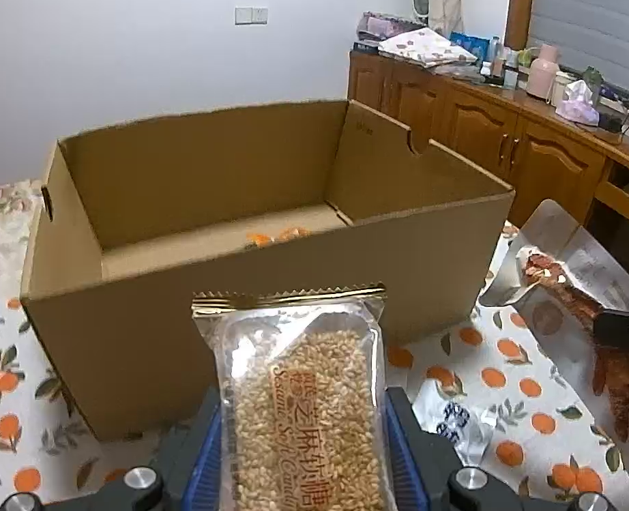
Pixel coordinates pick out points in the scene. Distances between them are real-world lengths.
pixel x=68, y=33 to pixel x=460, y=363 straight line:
1.980 meters
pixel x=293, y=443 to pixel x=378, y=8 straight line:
2.488 meters
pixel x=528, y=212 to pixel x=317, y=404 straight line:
1.549 meters
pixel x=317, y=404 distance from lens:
0.108 meters
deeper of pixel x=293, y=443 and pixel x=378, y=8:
Pixel x=378, y=8
